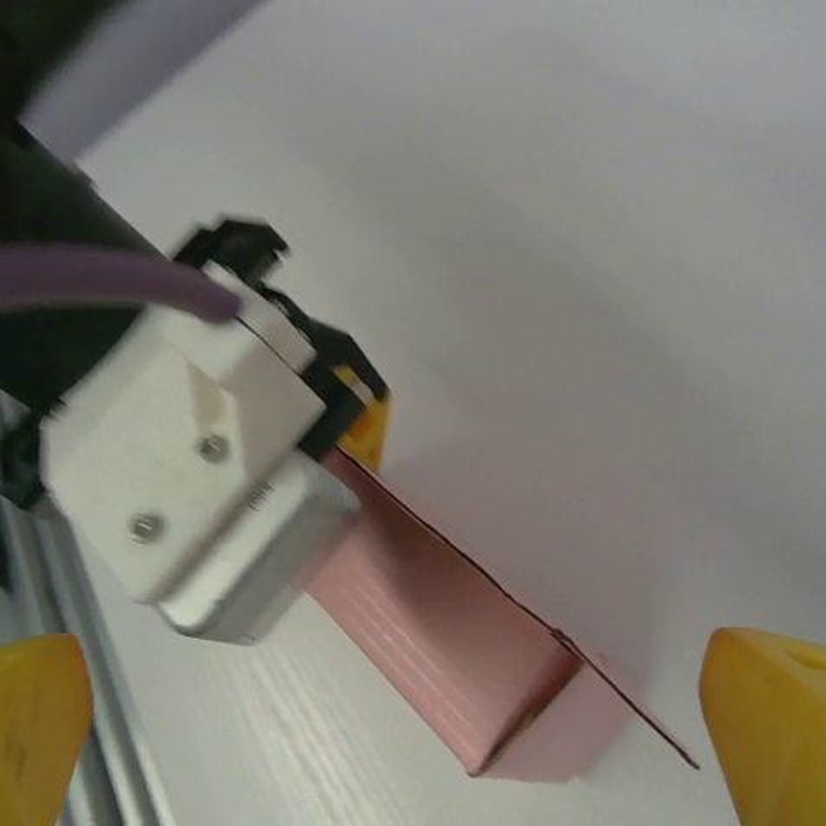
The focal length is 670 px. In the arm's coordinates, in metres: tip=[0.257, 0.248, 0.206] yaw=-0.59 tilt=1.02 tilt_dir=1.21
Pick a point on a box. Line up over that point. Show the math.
Box: at (439, 637)
Going straight down, the gripper lands at: (509, 720)
Error right in the picture ≈ -0.016 m
Error up in the picture ≈ 0.020 m
Picture right, in the arm's axes = (cos(yaw), sin(yaw)) = (cos(-0.59), sin(-0.59)) = (0.831, -0.556)
Picture up, in the arm's axes = (-sin(yaw), cos(yaw)) = (0.556, 0.831)
Move = error right × picture right + error up × picture up = -0.016 × (0.831, -0.556) + 0.020 × (0.556, 0.831) = (-0.002, 0.026) m
New position = tip + move = (0.257, 0.248) + (-0.002, 0.026) = (0.255, 0.274) m
Length of the move = √((-0.002)² + 0.026²) = 0.026 m
Lined up to begin with (within 0.02 m)? 0.026 ≥ 0.02, so no
